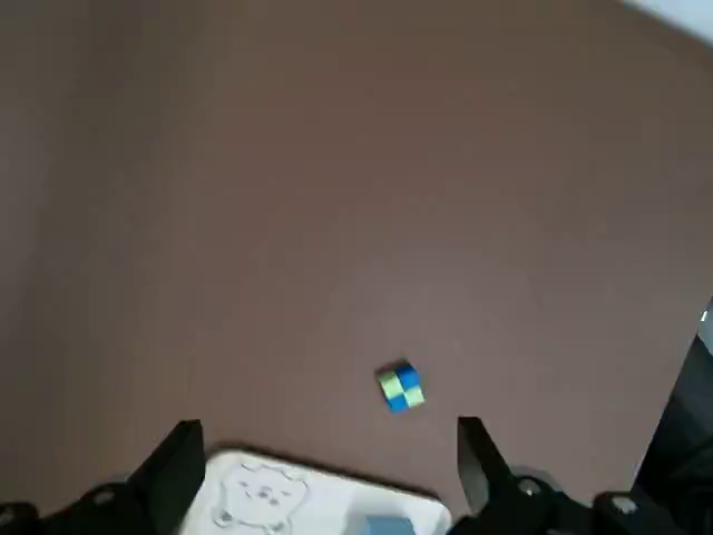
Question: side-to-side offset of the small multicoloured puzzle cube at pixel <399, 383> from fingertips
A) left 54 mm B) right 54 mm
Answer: B) right 54 mm

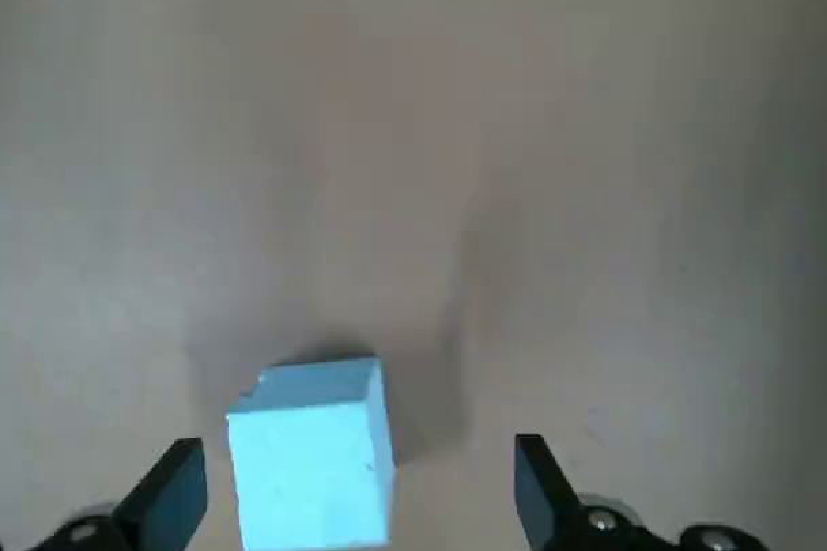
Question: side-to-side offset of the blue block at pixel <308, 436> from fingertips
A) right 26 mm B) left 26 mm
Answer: B) left 26 mm

